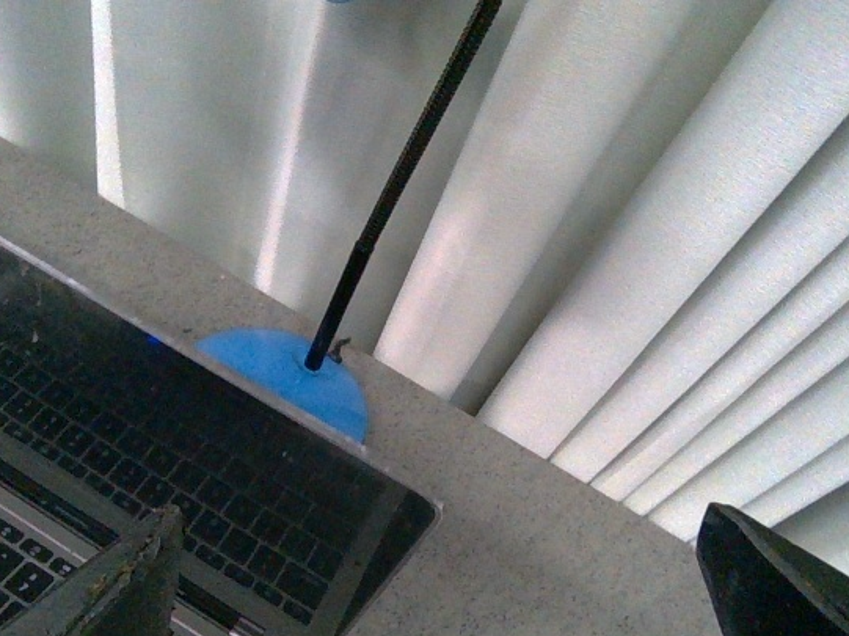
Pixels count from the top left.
- lateral correction for the laptop at column 36, row 495: left by 201 mm
- tool tip to the laptop at column 36, row 495 along axis: 193 mm
